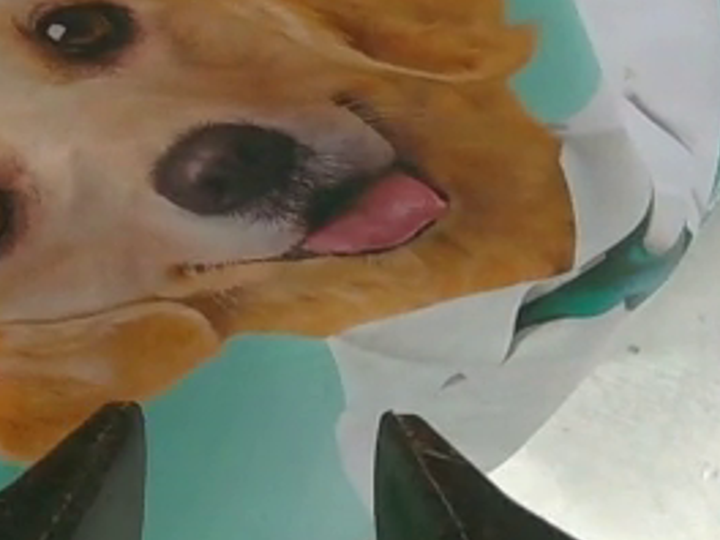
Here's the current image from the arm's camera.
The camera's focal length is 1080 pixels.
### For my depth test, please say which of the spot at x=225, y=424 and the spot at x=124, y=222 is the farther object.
The spot at x=225, y=424.

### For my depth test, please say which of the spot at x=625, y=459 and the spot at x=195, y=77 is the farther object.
The spot at x=625, y=459.

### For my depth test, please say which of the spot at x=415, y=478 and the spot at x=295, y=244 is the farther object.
The spot at x=295, y=244.

